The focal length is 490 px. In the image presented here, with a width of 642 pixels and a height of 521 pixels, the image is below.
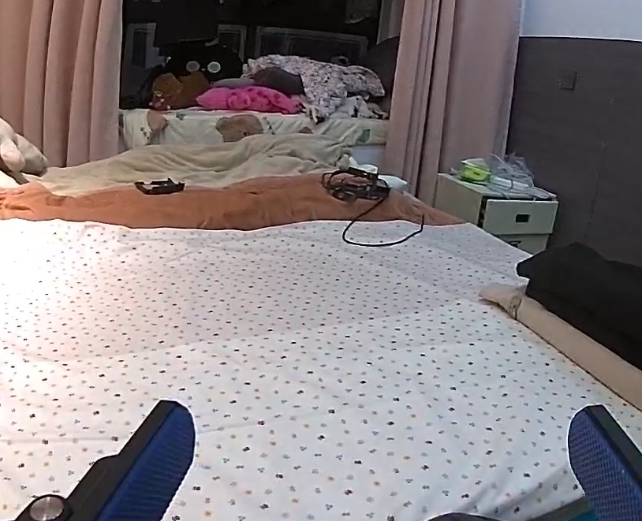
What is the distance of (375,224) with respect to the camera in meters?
1.148

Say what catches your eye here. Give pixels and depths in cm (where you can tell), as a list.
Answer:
- white nightstand (498, 211): 170.2 cm
- black cable (358, 187)
- dotted white sheet (222, 337): 64.7 cm

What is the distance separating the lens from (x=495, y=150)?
1.963 metres

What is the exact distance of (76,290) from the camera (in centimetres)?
76.2

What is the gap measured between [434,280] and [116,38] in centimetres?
142.1

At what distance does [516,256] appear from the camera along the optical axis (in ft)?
3.430

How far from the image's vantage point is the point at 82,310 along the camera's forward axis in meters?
0.699

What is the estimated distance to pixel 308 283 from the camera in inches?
33.36

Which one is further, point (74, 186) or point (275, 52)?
point (275, 52)

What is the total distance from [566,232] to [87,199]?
5.622 feet

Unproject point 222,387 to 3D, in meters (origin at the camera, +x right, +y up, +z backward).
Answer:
(-0.114, -0.143, -0.535)

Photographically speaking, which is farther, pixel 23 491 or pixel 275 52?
pixel 275 52

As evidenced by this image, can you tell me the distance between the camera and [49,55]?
1.410m

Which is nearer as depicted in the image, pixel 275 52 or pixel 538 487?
pixel 538 487

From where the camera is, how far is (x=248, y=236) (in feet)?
3.381

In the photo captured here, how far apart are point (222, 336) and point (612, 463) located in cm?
60.4

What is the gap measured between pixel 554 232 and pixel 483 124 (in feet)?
1.801

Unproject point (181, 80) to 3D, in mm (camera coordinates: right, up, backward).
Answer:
(-637, 800, -2015)
